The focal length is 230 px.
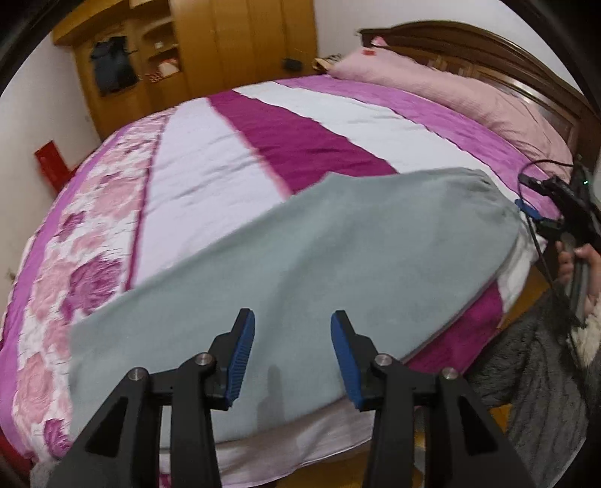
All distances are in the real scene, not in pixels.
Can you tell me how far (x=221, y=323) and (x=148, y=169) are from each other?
0.410 m

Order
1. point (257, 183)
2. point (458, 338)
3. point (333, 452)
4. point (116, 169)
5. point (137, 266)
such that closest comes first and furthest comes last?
point (333, 452) → point (458, 338) → point (137, 266) → point (257, 183) → point (116, 169)

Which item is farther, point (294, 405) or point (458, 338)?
point (458, 338)

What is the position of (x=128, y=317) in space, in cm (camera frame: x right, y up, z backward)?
(-16.0, -6.0, -18.1)

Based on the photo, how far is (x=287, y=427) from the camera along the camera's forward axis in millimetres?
131

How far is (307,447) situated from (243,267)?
16.4cm

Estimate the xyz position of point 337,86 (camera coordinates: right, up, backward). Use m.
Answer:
(0.231, 0.841, -0.902)

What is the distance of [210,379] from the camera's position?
0.227 ft

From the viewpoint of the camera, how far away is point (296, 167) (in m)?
0.338

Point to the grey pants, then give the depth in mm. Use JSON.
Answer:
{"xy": [319, 270], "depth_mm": 207}

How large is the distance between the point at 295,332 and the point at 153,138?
74.7 cm

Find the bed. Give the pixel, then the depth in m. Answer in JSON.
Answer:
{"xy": [232, 165], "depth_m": 0.362}

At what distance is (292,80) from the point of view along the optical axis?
3.808 feet

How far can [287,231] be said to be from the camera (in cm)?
23.7

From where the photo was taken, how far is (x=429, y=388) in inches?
2.43

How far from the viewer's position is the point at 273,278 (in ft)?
0.671

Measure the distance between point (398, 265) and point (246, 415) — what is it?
0.182 metres

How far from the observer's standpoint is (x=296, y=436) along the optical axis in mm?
126
